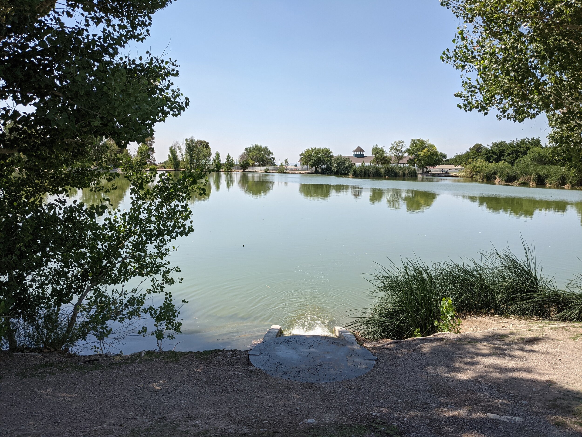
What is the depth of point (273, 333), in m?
5.605
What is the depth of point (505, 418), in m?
3.140
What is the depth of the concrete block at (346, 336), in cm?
561.9
